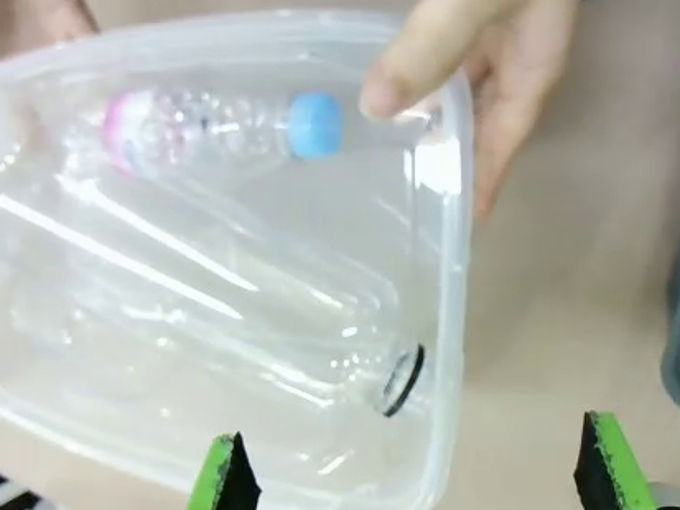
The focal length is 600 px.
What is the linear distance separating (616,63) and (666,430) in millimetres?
241

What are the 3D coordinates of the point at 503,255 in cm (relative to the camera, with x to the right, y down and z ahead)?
(10.5, 0.0, 37.6)

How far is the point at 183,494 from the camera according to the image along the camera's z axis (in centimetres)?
53.6

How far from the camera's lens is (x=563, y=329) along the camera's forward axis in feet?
1.198

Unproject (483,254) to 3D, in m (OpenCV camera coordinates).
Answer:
(0.093, -0.001, 0.381)

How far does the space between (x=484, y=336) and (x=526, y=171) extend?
0.370ft

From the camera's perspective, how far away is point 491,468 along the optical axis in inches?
15.74

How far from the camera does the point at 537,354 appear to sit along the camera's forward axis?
14.77 inches

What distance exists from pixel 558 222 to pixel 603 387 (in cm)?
11.3

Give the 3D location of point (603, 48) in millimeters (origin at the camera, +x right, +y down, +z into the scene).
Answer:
(159, -131, 329)

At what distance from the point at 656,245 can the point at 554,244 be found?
0.215 feet

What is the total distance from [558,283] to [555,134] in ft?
0.313

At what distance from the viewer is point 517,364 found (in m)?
0.381

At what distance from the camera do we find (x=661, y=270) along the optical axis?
1.094ft

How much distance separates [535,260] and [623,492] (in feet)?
0.906

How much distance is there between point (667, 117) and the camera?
1.045 feet

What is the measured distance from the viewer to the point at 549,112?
1.148 ft

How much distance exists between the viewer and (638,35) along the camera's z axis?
318 millimetres
